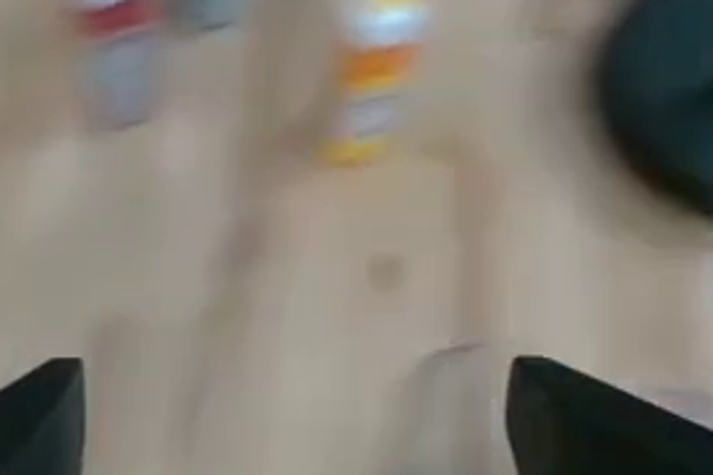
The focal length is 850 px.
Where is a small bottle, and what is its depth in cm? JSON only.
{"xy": [387, 14], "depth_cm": 34.3}
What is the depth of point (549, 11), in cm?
48.5
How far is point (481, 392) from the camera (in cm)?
37.1
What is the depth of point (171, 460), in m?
0.35
